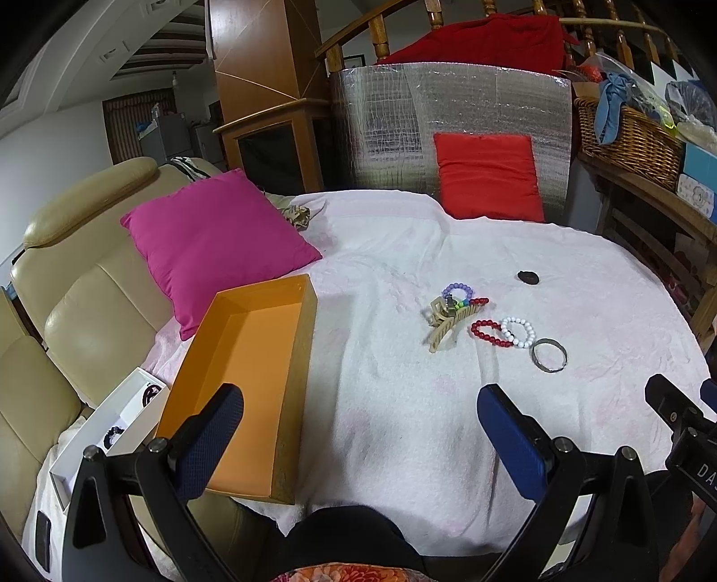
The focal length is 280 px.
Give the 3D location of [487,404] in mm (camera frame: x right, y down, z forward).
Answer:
(54, 40, 100)

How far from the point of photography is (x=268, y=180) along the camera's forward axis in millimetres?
1020

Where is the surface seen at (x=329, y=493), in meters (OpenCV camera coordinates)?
(-0.032, 0.211, 0.260)

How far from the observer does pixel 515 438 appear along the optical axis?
0.073 m

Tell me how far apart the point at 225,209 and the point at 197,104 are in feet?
17.927

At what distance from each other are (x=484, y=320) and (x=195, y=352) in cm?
47.4

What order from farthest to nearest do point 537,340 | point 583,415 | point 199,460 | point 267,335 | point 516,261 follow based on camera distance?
1. point 516,261
2. point 267,335
3. point 537,340
4. point 583,415
5. point 199,460

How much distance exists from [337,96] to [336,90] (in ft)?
0.092

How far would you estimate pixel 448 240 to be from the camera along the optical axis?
2.143ft

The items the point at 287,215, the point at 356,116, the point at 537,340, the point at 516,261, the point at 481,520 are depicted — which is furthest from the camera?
the point at 356,116

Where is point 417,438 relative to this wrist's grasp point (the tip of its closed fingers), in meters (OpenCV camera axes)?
(0.071, 0.118, 0.160)

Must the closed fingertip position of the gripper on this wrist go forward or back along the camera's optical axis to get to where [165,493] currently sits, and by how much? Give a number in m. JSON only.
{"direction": "back", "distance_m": 0.087}

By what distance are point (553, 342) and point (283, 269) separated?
566mm

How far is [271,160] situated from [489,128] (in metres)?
0.888

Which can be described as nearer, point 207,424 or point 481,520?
point 207,424

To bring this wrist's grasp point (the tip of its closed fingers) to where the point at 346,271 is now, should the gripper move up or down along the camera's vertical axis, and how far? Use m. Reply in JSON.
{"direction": "up", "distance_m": 0.112}

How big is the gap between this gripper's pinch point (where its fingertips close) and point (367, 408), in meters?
0.217

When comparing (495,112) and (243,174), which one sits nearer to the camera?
(243,174)

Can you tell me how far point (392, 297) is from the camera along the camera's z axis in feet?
1.601

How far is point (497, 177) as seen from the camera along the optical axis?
0.817 meters

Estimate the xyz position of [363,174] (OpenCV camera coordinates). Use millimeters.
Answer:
(25, -595, 1124)

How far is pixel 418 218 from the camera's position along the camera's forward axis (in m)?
0.704

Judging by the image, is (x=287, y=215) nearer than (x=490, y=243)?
No

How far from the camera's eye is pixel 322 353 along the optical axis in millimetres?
408

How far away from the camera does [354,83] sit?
84.3cm

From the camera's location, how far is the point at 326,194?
2.798 feet

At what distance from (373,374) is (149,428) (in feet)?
1.266
